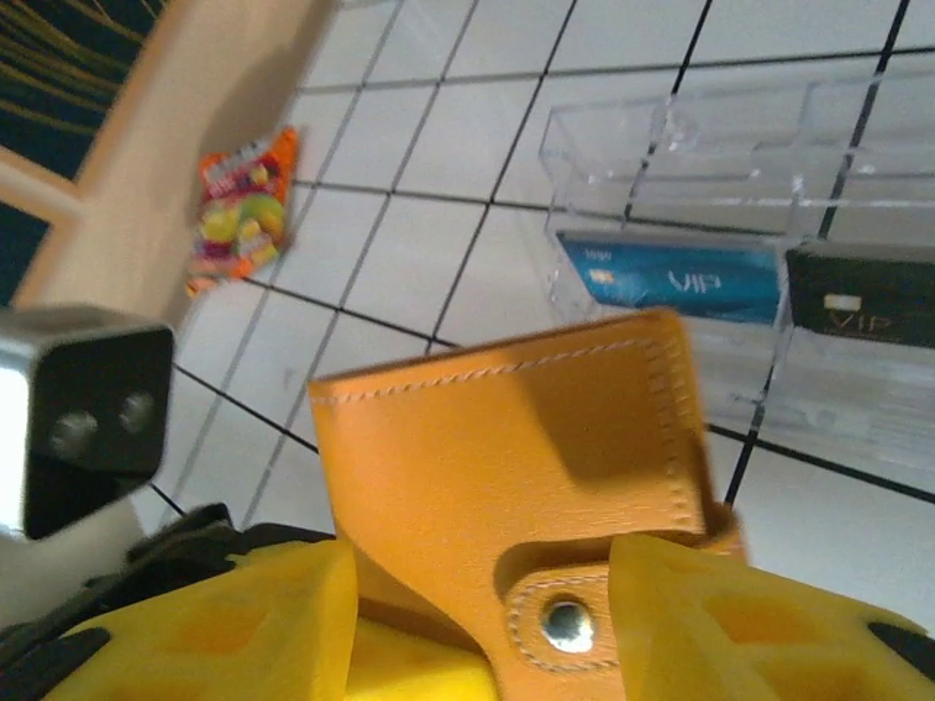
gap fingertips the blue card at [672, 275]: 18.0 cm
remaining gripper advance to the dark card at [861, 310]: 12.5 cm
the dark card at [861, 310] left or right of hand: right
